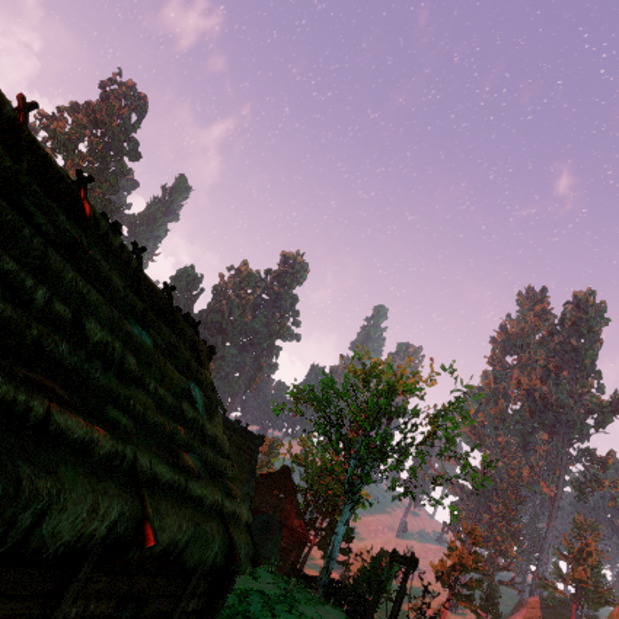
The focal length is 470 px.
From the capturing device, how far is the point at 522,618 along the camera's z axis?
71.1m

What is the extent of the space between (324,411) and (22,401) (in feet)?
93.4

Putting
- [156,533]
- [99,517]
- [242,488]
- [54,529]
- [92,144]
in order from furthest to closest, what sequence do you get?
[92,144] → [242,488] → [156,533] → [99,517] → [54,529]

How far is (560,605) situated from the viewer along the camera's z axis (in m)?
70.1

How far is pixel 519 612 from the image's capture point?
7202 centimetres

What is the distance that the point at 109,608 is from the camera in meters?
7.24

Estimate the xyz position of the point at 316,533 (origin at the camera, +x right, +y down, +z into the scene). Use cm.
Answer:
(73, 2941, 6132)

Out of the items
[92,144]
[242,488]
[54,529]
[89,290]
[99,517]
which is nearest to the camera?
[54,529]

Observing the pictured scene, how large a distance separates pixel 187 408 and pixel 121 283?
123 inches

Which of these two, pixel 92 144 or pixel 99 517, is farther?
pixel 92 144

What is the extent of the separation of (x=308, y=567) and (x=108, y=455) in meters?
77.3

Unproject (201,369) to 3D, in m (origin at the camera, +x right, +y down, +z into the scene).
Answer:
(-3.09, 1.70, 13.02)

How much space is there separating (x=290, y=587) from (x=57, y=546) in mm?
20024

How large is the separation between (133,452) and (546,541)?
88.3m

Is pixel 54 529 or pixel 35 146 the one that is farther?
pixel 35 146

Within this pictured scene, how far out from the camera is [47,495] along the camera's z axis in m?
4.65

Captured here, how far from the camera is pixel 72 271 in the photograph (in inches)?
278

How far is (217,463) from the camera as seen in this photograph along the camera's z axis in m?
11.2

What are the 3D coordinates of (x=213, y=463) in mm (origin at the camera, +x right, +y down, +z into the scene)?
(-2316, 3672, 10951)

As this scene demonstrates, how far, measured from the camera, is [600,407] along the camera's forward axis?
8206 cm

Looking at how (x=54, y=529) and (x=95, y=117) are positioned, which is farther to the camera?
(x=95, y=117)

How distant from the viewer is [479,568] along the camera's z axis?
5228 centimetres

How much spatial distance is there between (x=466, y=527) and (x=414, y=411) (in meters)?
33.1
